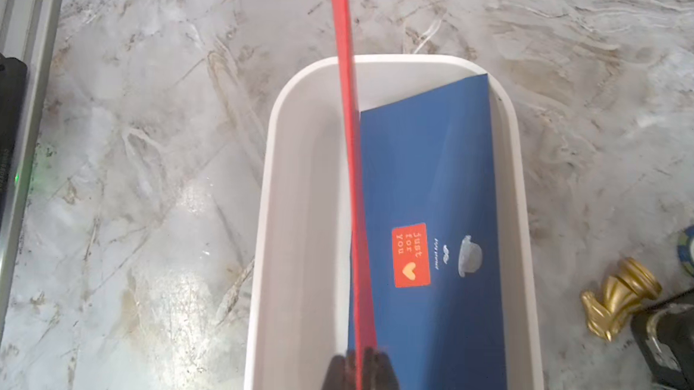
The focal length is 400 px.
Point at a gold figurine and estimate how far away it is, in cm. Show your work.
Pixel: (629, 284)
Edge pixels: (587, 325), (646, 270)
Span in pixels = √((646 − 587)² + (325 − 270)²) = 81 px
Physical span ≈ 5.2 cm
Depth = focal length × physical span ÷ span in pixels = 400 × 5.2 ÷ 81 = 25.7 cm
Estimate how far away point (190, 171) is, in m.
0.33
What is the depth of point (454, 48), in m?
0.35
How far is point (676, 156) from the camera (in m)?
0.31
